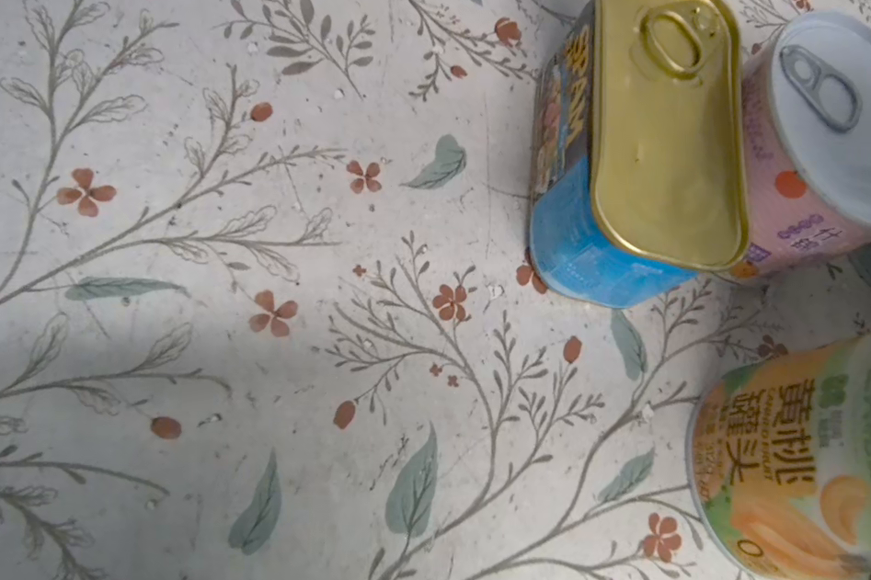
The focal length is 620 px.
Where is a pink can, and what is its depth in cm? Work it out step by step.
Location: (844, 144)
Edges: (836, 256), (850, 16)
Apparent size = √((850 − 836)² + (256 − 16)²) = 240 px
Actual size ≈ 7.9 cm
Distance = focal length × actual size / apparent size = 620 × 7.9 / 240 = 20.4 cm
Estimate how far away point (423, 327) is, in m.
0.204
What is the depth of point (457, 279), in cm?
21.2
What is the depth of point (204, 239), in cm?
18.9
